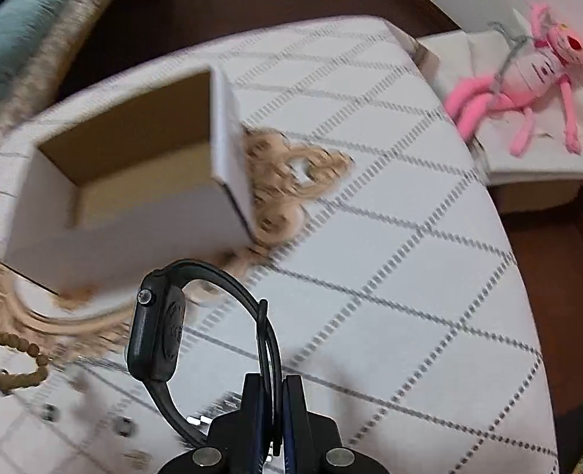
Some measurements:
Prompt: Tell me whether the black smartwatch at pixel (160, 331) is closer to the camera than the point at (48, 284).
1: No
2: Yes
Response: 2

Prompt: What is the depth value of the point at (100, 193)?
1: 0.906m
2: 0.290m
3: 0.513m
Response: 2

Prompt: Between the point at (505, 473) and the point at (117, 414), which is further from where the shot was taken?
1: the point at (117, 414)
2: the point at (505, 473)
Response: 1

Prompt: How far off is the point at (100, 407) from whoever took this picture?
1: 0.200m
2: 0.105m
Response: 1

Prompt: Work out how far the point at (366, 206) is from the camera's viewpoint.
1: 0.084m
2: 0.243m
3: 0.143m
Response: 2

